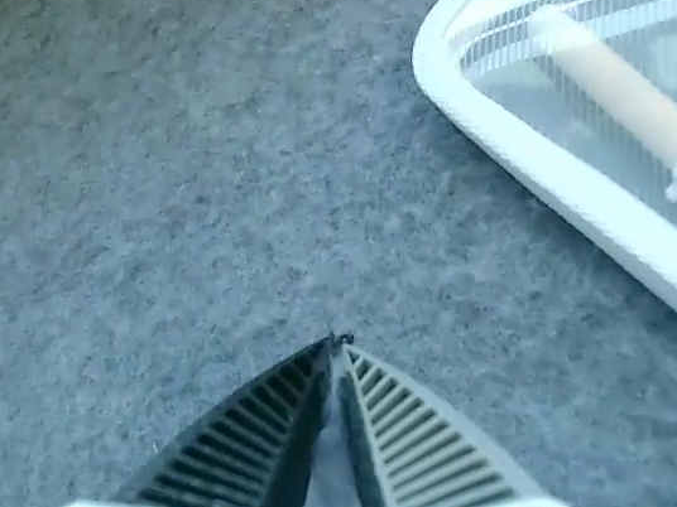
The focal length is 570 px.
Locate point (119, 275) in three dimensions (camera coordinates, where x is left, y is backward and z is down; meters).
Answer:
(0.082, -0.216, 0.008)

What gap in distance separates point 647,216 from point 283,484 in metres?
0.10

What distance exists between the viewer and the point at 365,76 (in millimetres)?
197

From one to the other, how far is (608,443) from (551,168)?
0.224 feet

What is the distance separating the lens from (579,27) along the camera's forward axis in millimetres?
167

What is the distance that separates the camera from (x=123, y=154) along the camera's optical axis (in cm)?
23.7

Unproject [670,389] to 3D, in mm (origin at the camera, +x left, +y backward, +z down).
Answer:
(-77, -130, 31)

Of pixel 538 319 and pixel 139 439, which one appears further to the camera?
pixel 139 439

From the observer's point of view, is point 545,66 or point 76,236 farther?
point 76,236

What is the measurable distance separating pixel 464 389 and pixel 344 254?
0.06 m

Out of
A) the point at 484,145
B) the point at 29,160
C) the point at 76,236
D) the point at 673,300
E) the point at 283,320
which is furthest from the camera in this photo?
the point at 29,160

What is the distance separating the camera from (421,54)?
177 millimetres

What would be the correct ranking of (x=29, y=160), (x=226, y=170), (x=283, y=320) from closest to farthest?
(x=283, y=320) → (x=226, y=170) → (x=29, y=160)

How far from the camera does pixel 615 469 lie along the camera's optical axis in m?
0.13

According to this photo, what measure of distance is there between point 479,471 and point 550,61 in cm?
12.8

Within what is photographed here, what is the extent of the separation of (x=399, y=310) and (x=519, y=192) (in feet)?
0.16

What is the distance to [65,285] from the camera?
0.23m

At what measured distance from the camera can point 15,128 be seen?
27.6 centimetres

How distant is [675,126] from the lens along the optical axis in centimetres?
14.4

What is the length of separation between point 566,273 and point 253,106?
0.13 meters

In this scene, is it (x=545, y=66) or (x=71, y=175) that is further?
(x=71, y=175)

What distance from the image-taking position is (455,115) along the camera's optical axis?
6.41 inches

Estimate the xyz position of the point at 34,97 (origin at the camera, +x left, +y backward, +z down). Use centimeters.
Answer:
(14.4, -27.8, -7.4)
